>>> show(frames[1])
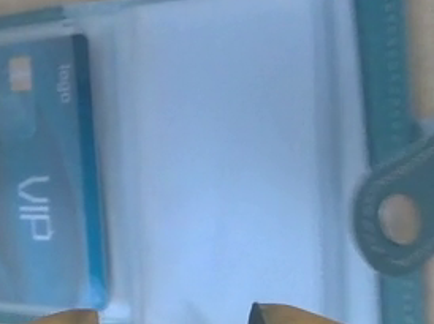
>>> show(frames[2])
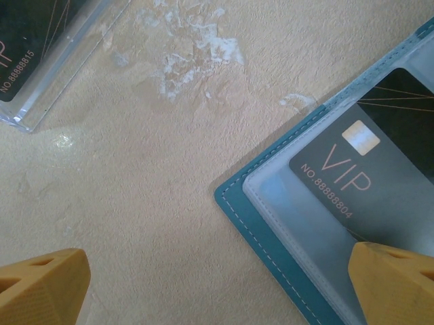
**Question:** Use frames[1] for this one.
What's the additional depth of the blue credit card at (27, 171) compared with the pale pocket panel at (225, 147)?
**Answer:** Around 0.027m, I think.

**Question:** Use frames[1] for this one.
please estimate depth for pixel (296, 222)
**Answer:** Looks like 0.167m.

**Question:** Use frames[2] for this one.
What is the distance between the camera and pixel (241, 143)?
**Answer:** The depth is 0.116m.

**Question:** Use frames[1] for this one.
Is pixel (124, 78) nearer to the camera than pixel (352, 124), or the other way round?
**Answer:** Pixel (352, 124) is nearer the lens.

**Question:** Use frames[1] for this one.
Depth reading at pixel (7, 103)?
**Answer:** That's 0.202m.

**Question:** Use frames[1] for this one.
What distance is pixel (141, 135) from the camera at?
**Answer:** Somewhere near 0.184m.

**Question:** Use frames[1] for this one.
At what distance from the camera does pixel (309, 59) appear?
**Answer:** 0.163m, roughly.

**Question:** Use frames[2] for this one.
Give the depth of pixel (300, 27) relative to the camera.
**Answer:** I'd estimate 0.115m.

